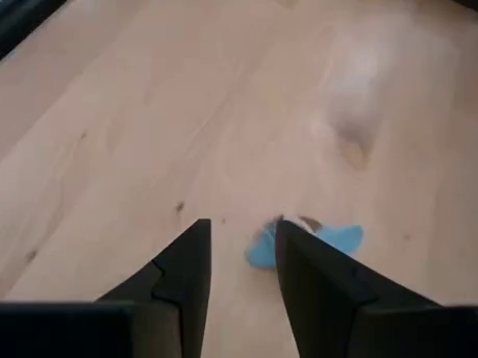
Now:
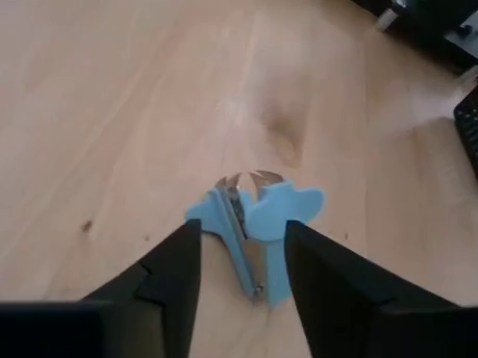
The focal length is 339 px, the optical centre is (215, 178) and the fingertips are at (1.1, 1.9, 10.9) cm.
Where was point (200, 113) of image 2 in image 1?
[276, 119]
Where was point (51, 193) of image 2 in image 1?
[156, 181]
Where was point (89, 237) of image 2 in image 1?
[180, 217]
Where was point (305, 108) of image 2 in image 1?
[380, 115]
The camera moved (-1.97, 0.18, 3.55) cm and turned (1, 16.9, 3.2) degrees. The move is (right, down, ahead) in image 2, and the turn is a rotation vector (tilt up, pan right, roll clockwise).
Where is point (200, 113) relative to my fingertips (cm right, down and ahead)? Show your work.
Same point in image 1: (276, 119)
Lens distortion: small
Without the rotation = (276, 119) rotated by (-1, -16.9, -3.2) degrees = (172, 125)
Disparity in x = 172 − 200 = -28 px
Pixels from centre = 172 − 215 = -43 px
Depth = (focal length × move right − pixels from centre × move ahead) ÷ disparity = (339 × (-1.97) − (-43) × 3.55) ÷ (-28) = (-667.83 − (-152.65)) ÷ (-28) = -515.18 ÷ (-28) = 18.4 cm
Right of the camera = (x − centre x) × depth ÷ focal length = (200 − 215) × 18.4 ÷ 339 = -0.8 cm
Down from the camera = (y − centre y) × depth ÷ focal length = (113 − 178) × 18.4 ÷ 339 = -3.5 cm
Offset = (right, down, depth) − fingertips = (-0.8, -3.5, 18.4) − (1.1, 1.9, 10.9) = (-1.9, -5.4, 7.5) cm
Would closing now pinch that exact spot? no
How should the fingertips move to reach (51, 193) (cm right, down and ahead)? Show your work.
Same point in image 1: (156, 181)
Lens distortion: small
Without the rotation = (156, 181) rotated by (-1, -16.9, -3.2) degrees = (44, 194)
Disparity in x = 44 − 51 = -7 px, too small to triangulate
Depth by eye ≈ 13.5 cm
Right of the camera = (x − centre x) × depth ÷ focal length = (51 − 215) × 13.5 ÷ 339 = -6.5 cm
Down from the camera = (y − centre y) × depth ÷ focal length = (193 − 178) × 13.5 ÷ 339 = 0.6 cm
Offset = (right, down, depth) − fingertips = (-6.5, 0.6, 13.5) − (1.1, 1.9, 10.9) = (-7.6, -1.3, 2.6) cm
Would closing now pinch that exact spot? no
